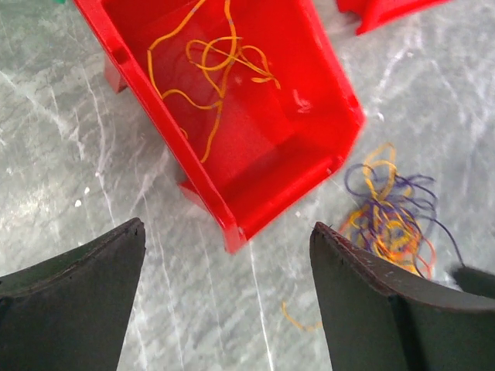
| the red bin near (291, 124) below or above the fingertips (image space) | above |
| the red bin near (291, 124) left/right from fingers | 0.047 m to the right |
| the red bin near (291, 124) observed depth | 0.285 m |
